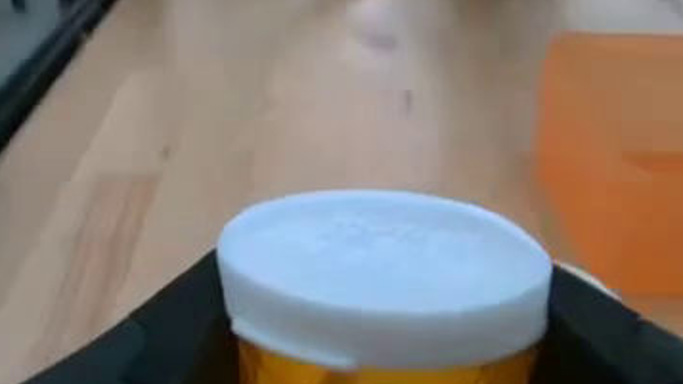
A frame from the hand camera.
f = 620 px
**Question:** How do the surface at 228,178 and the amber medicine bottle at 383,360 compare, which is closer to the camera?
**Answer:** amber medicine bottle at 383,360

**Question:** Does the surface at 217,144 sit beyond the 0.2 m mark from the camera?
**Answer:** Yes

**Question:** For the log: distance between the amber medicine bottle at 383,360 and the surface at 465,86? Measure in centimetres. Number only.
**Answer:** 36

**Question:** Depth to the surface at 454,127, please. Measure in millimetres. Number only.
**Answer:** 370

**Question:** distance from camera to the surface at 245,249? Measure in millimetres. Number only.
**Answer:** 75

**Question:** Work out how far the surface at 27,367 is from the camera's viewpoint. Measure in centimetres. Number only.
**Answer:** 22

